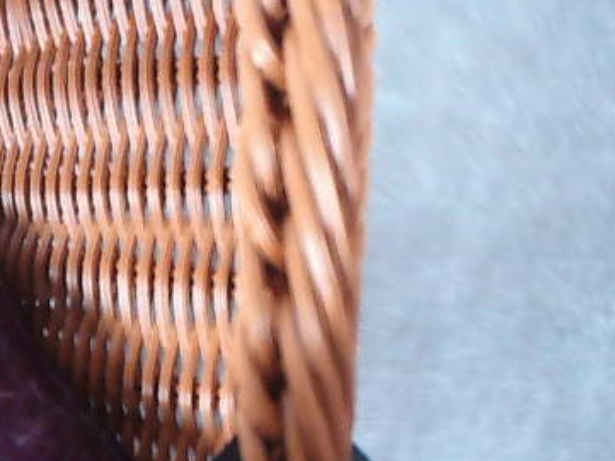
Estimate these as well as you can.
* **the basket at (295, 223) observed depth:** 9.0 centimeters
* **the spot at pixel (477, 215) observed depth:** 23.7 centimeters
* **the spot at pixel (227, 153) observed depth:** 17.2 centimeters
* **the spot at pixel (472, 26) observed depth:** 25.1 centimeters
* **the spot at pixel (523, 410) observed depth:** 22.0 centimeters
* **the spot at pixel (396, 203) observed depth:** 24.8 centimeters
